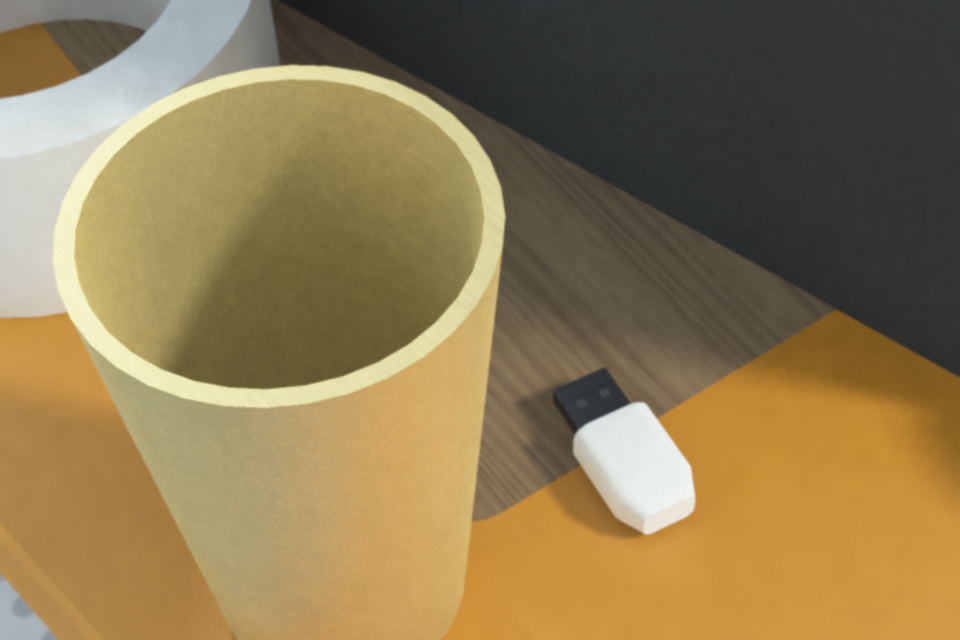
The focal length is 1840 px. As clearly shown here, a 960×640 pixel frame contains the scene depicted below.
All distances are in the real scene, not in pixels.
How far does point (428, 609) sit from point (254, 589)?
35 mm

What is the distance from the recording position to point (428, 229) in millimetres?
297

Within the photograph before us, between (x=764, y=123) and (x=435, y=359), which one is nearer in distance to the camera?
(x=435, y=359)

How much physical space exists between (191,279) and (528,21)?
116 millimetres

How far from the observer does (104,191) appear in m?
0.278

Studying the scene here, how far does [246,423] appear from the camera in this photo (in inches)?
9.92

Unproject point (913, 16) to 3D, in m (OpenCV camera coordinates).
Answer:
(0.075, -0.052, 0.317)

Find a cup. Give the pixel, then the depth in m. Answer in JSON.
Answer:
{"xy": [296, 289], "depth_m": 0.319}

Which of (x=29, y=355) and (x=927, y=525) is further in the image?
(x=29, y=355)

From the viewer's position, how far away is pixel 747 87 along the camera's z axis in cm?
35.7

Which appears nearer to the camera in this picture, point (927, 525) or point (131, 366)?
point (131, 366)

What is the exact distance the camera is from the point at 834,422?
0.367 metres

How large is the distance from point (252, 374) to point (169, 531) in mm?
45

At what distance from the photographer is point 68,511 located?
360 mm

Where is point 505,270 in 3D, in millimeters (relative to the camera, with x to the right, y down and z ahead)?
(5, -11, 393)

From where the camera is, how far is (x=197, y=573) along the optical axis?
0.350 m

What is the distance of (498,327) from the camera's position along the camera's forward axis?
0.384 meters

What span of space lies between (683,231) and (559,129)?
0.036 metres
